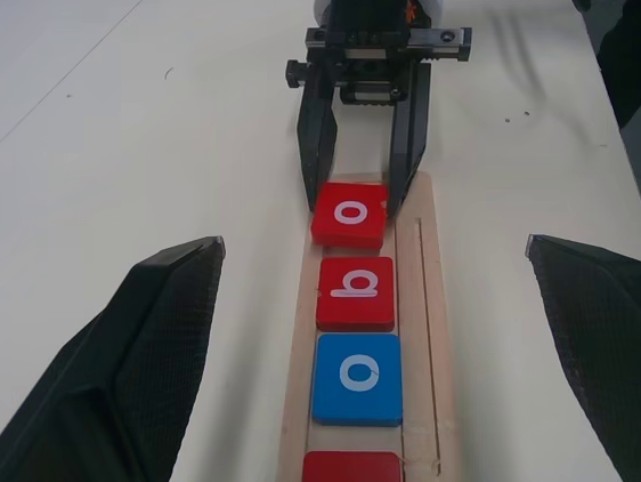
1. Does the blue block located at (356, 391) measure wider than 0.06 m across?
1. No 2. Yes
1.
2. What's the range from the camera to the blue block located at (356, 391)?
1. 0.104 m 2. 0.152 m
2.
